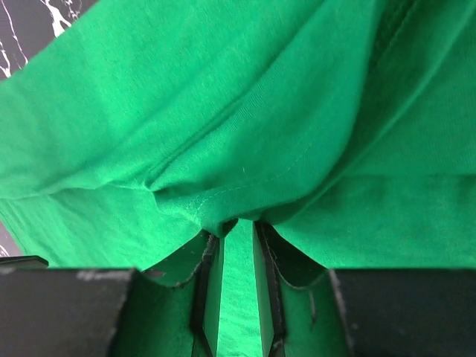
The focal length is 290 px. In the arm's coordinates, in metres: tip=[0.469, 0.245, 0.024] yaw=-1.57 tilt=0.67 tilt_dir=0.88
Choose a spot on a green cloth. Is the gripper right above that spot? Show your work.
Green cloth: pixel (317, 118)
Going straight down, the gripper lands at: (246, 211)
Gap right in the image: about 0.037 m
Gap up in the image: about 0.057 m
Image right, in the arm's axes = (cos(yaw), sin(yaw)) = (cos(-1.57), sin(-1.57)) = (0.001, -1.000)
Image up, in the arm's axes = (-sin(yaw), cos(yaw)) = (1.000, 0.001)
Move = gap right * image right + gap up * image up = 0.037 * (0.001, -1.000) + 0.057 * (1.000, 0.001) = (0.057, -0.037) m
Goal = tip + move = (0.469, 0.245) + (0.057, -0.037) = (0.526, 0.208) m
Length of the move = sqrt(0.057^2 + (-0.037)^2) = 0.068 m
Lined up (within 0.02 m)? 0.068 >= 0.02, so no
